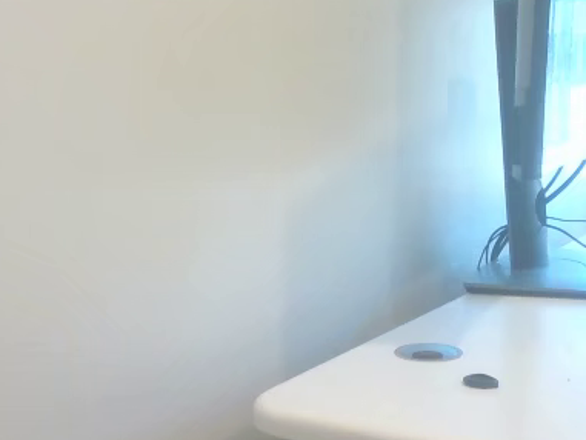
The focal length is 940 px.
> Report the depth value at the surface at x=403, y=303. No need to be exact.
About 108 centimeters
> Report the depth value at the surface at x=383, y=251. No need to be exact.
About 103 centimeters
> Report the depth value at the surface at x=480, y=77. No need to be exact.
About 122 centimeters
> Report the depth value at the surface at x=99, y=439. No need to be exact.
About 69 centimeters
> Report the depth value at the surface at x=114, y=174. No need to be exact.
About 68 centimeters
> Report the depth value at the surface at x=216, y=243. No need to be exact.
About 78 centimeters
